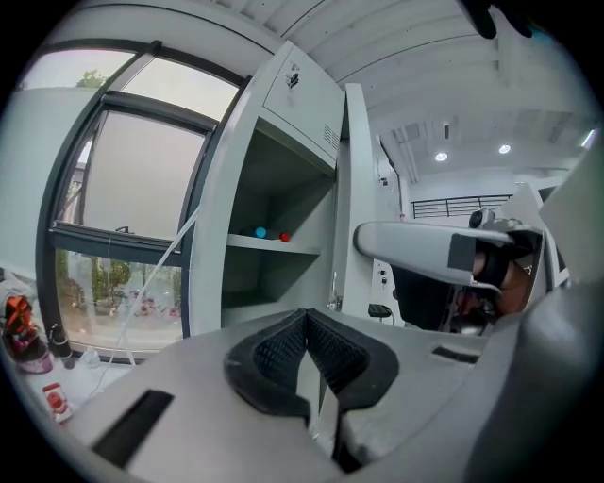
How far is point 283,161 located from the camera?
354 millimetres

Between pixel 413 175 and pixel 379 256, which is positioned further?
pixel 413 175

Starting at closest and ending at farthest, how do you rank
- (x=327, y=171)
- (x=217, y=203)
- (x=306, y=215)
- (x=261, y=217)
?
(x=217, y=203), (x=327, y=171), (x=306, y=215), (x=261, y=217)

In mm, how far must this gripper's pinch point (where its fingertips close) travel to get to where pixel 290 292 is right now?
379

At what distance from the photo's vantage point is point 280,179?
18.37 inches

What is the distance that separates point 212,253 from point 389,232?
0.190 m

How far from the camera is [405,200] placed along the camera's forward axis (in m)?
5.106

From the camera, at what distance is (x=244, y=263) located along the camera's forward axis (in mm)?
590

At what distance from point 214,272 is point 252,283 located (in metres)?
0.487

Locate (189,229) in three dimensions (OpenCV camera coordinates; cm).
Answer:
(-60.3, -5.5, 63.5)

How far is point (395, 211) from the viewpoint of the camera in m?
0.930

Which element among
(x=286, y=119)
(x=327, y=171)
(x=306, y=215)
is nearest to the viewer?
(x=286, y=119)

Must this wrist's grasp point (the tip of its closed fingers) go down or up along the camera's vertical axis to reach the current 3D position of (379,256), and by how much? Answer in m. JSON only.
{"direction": "up", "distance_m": 0.043}

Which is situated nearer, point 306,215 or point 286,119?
point 286,119

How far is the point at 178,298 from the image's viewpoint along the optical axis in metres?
0.638

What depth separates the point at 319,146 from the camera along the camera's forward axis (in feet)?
1.030

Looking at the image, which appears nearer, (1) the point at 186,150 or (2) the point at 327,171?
(2) the point at 327,171

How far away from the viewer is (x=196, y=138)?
0.689 metres

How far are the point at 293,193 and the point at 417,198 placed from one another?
7071mm

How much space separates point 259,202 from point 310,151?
1.319 ft

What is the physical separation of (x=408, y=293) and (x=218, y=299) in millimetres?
216

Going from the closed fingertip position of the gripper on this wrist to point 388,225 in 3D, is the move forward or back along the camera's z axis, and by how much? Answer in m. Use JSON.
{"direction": "back", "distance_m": 0.026}

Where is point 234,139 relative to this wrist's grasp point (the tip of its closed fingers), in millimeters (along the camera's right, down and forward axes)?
(-112, -206, 67)

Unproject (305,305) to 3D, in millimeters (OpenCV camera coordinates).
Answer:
(6, 197, 408)

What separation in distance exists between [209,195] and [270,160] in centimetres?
24.6

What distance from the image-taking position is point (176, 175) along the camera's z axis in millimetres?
644

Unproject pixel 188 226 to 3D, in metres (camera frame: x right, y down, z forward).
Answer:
(-0.426, -0.049, 0.443)
